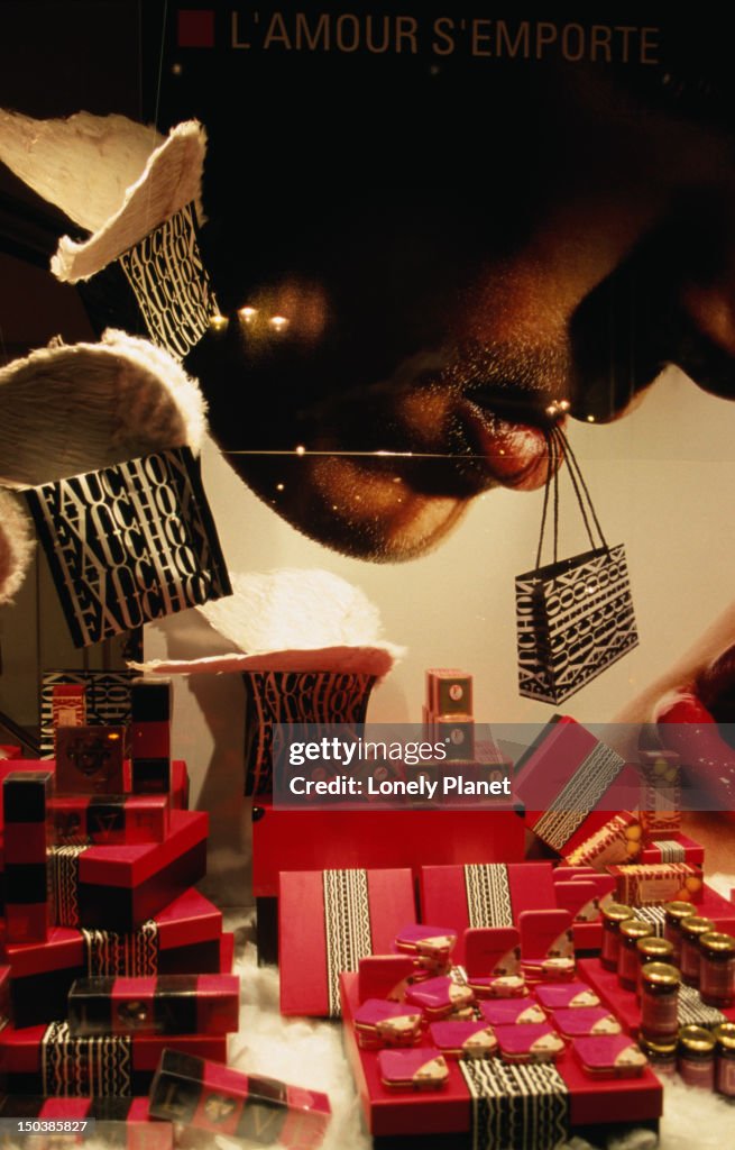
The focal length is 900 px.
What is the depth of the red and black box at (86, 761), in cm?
188.1
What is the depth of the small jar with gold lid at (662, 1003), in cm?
168.5
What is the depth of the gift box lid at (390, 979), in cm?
177.8
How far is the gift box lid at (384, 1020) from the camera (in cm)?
165.3
